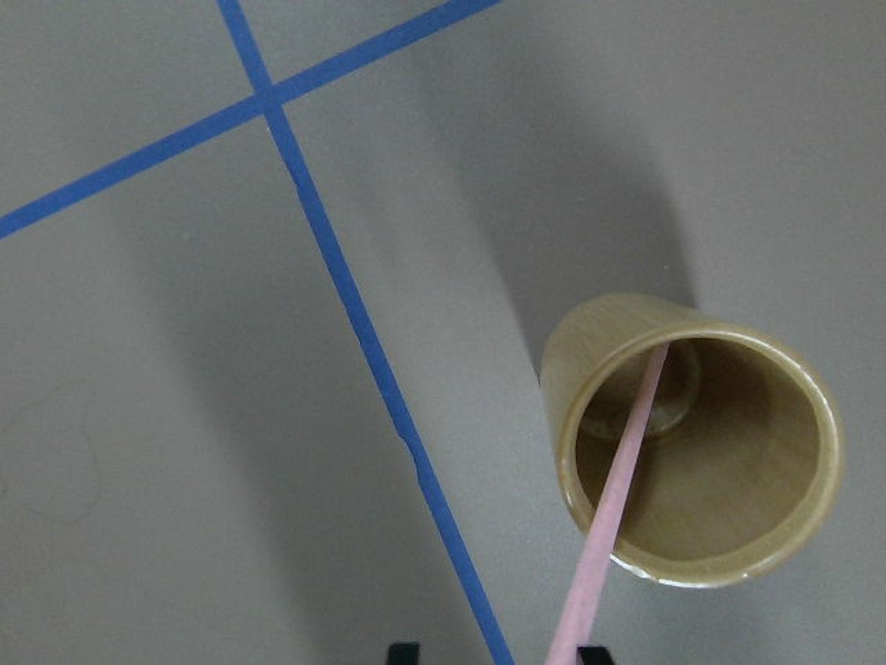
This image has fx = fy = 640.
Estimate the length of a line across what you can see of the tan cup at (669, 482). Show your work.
Physical span ≈ 8.1 cm
Edge pixels: (639, 575), (723, 323)
Span in the image = √((723 − 639)² + (575 − 323)²) = 266 px
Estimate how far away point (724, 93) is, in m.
0.29
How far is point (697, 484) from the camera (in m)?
0.24
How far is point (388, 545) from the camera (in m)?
0.34
